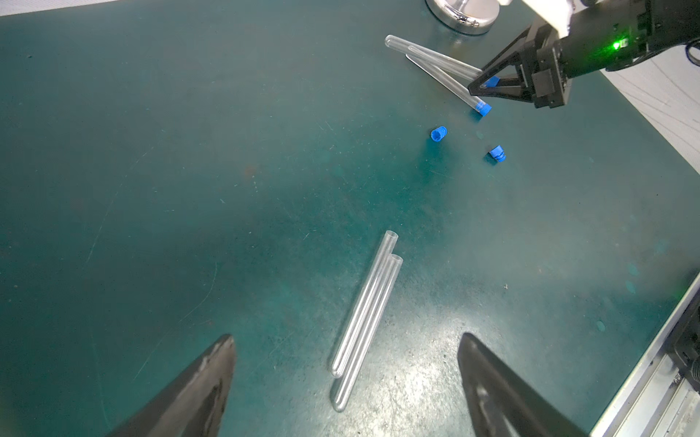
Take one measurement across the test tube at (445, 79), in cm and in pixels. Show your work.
Real size ≈ 13.5 cm
Endpoints: (421, 61), (488, 111)
Size in the image = √((488 − 421)² + (111 − 61)²) = 84 px
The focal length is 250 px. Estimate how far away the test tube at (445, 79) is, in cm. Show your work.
Depth = focal length × real size ÷ size in the image = 250 × 13.5 ÷ 84 = 40.2 cm
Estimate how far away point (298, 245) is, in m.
0.27
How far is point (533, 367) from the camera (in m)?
0.28
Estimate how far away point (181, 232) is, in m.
0.26
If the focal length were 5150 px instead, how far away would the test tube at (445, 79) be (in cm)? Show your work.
Depth = focal length × real size ÷ size in the image = 5150 × 13.5 ÷ 84 = 827.7 cm
